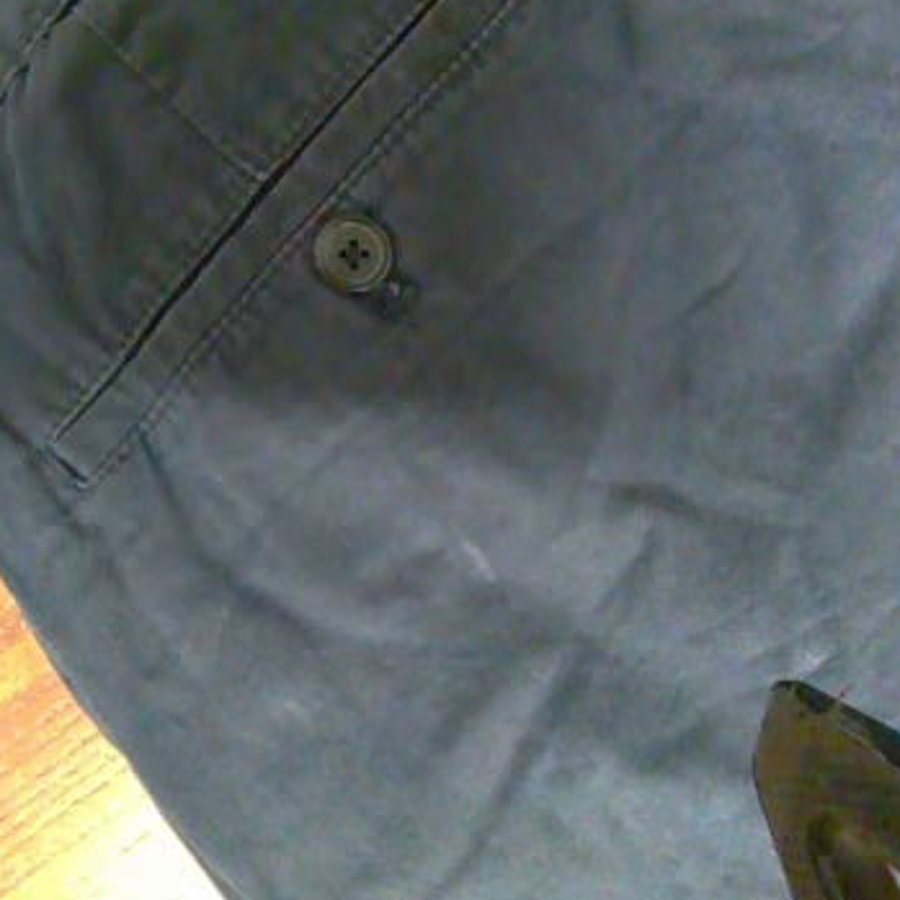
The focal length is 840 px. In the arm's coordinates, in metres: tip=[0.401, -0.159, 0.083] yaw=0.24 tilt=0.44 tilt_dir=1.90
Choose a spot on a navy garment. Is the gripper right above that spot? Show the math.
Navy garment: pixel (434, 542)
Going straight down, the gripper lands at: (354, 629)
Error right in the picture ~ 0.016 m
Error up in the picture ~ 0.018 m
Picture right, in the arm's axes = (cos(yaw), sin(yaw)) = (cos(0.24), sin(0.24)) = (0.971, 0.238)
Picture up, in the arm's axes = (-sin(yaw), cos(yaw)) = (-0.238, 0.971)
Move = error right * picture right + error up * picture up = 0.016 * (0.971, 0.238) + 0.018 * (-0.238, 0.971) = (0.011, 0.021) m
Goal = tip + move = (0.401, -0.159) + (0.011, 0.021) = (0.412, -0.138) m
Distance to move = sqrt(0.011**2 + 0.021**2) = 0.024 m
Lined up (within 0.02 m)? 0.024 >= 0.02, so no
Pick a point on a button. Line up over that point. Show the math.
Button: pixel (354, 248)
Going straight down, the gripper lands at: (354, 629)
Error right in the picture ~ -0.001 m
Error up in the picture ~ 0.076 m
Picture right, in the arm's axes = (cos(yaw), sin(yaw)) = (cos(0.24), sin(0.24)) = (0.971, 0.238)
Picture up, in the arm's axes = (-sin(yaw), cos(yaw)) = (-0.238, 0.971)
Move = error right * picture right + error up * picture up = -0.001 * (0.971, 0.238) + 0.076 * (-0.238, 0.971) = (-0.019, 0.074) m
Goal = tip + move = (0.401, -0.159) + (-0.019, 0.074) = (0.382, -0.085) m
Distance to move = sqrt((-0.019)**2 + 0.074**2) = 0.076 m
Lined up before the move (within 0.02 m)? 0.076 >= 0.02, so no
